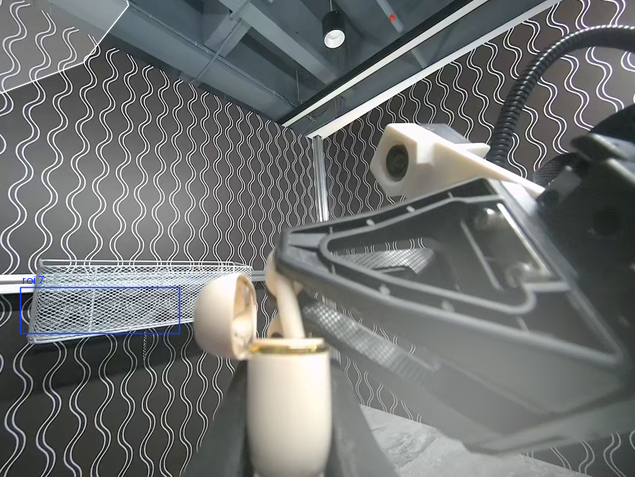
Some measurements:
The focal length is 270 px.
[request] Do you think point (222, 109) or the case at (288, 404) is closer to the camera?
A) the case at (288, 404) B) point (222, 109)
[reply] A
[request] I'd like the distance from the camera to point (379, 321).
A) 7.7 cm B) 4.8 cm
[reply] A
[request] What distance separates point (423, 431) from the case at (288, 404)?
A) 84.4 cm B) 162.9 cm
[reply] A
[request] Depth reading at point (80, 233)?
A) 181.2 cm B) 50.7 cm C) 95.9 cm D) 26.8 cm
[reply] B
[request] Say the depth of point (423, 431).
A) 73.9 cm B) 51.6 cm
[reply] A
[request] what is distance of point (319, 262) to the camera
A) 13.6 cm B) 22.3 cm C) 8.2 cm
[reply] C
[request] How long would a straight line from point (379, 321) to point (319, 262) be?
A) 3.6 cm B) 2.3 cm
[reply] B
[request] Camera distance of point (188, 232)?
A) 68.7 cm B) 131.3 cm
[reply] A
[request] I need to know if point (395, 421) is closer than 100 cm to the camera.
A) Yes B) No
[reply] A
